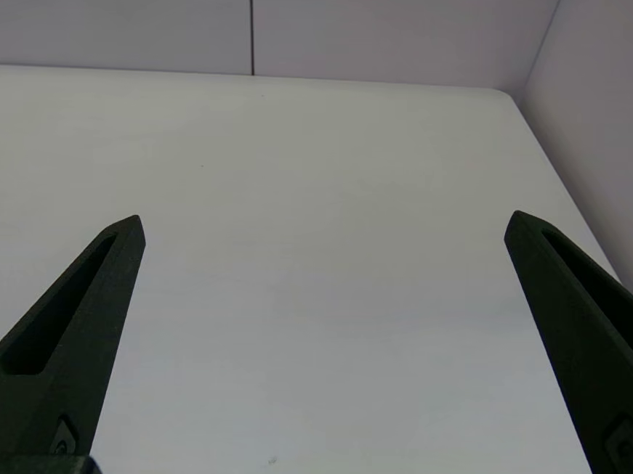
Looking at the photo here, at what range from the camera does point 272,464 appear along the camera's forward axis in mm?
292

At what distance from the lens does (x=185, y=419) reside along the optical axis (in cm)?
30.8

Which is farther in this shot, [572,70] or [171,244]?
[572,70]

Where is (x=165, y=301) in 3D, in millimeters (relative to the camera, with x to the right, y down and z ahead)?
(-127, 54, 382)

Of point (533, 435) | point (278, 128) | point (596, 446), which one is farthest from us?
point (278, 128)

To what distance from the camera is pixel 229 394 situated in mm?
325

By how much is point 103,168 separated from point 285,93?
289 millimetres

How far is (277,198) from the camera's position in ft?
1.624

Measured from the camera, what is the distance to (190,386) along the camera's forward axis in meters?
0.326

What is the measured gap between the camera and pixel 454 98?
0.703 metres

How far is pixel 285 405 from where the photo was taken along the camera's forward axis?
12.68 inches

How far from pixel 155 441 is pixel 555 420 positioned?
0.889ft

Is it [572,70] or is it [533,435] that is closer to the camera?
[533,435]

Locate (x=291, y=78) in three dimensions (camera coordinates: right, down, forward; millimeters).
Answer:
(-39, -241, 718)

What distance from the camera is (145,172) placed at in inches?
20.30

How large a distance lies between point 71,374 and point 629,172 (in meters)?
0.561

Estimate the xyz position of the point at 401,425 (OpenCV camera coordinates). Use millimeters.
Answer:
(57, 128, 319)

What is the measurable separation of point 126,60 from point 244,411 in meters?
0.590

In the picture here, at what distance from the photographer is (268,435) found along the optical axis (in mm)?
305

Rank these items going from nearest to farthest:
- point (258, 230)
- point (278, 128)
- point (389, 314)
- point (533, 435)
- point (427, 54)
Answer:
point (533, 435), point (389, 314), point (258, 230), point (278, 128), point (427, 54)

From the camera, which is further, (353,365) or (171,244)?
(171,244)

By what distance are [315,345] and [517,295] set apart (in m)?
0.185

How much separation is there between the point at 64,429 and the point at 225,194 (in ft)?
1.420
